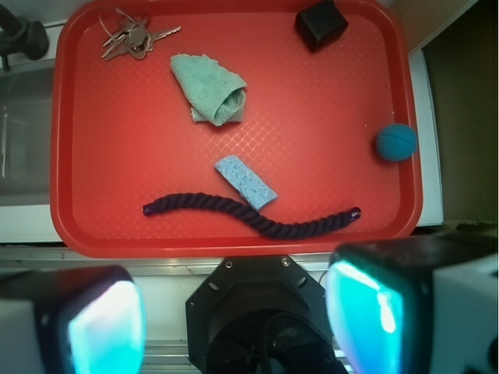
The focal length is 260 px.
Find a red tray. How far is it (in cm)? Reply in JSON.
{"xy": [118, 155], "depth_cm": 30.9}
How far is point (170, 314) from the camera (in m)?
0.304
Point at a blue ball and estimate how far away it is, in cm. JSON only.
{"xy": [396, 142], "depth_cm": 28.6}
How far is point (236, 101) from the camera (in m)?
0.298
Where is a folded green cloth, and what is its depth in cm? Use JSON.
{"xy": [210, 89], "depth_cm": 29.2}
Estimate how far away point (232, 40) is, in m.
0.319
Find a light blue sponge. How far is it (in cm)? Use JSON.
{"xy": [245, 181], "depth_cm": 29.7}
